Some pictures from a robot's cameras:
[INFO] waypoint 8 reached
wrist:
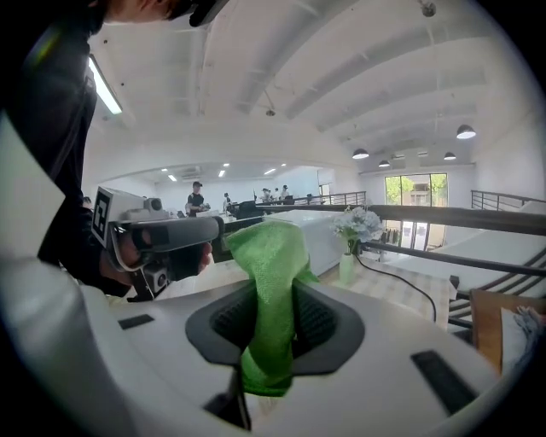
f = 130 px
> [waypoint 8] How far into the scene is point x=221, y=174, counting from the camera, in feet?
14.5
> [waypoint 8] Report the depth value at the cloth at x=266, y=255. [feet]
0.3
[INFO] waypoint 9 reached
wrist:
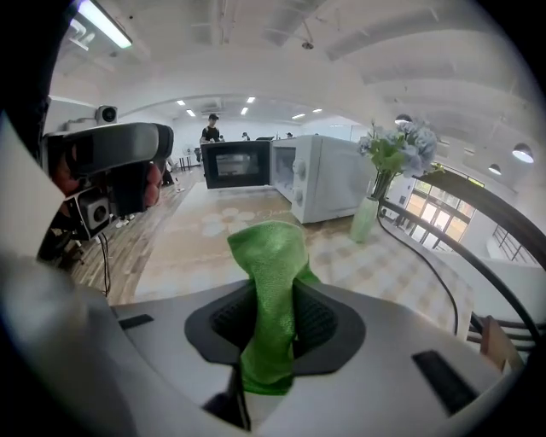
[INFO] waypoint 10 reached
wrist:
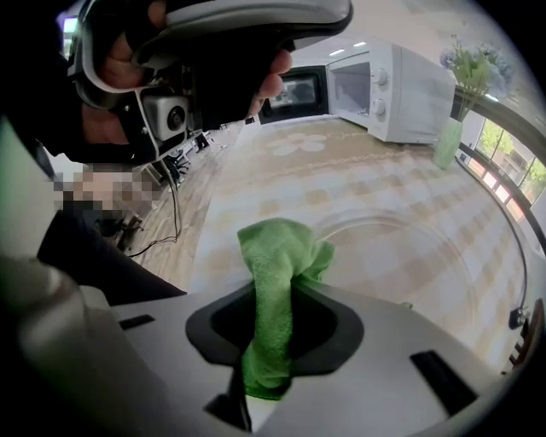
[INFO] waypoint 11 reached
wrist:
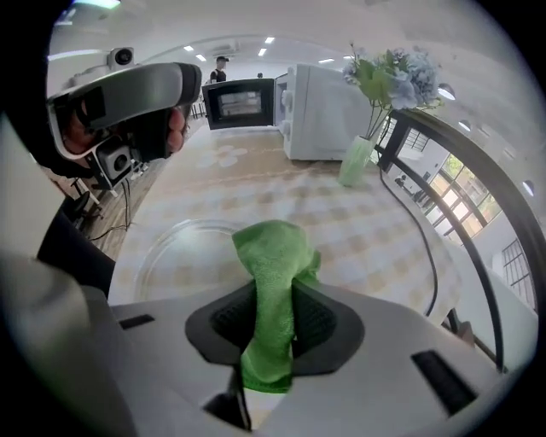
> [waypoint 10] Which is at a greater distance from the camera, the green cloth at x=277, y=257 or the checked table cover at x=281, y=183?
checked table cover
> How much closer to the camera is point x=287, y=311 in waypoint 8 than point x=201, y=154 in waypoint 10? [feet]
10.4
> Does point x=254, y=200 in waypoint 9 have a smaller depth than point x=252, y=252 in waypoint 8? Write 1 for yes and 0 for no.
0
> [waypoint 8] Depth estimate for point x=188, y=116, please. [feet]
7.1
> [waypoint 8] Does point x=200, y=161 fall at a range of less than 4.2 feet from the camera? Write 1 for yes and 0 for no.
0
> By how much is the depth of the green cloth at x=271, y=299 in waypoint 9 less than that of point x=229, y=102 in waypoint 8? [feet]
6.9
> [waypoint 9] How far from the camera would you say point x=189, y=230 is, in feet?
1.2
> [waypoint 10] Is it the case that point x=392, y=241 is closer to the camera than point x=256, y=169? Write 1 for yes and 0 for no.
1
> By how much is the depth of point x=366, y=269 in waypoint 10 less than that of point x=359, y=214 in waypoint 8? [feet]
0.8
